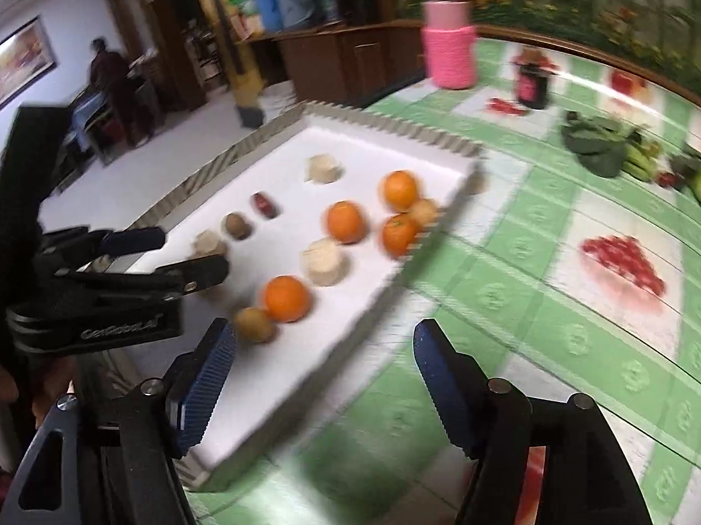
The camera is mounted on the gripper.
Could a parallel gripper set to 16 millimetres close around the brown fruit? no
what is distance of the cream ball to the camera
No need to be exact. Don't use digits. two hundred nine millimetres
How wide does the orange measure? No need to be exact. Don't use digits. thirty-three millimetres
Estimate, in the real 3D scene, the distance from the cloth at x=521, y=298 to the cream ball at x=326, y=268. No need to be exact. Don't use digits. one hundred thirty-five millimetres
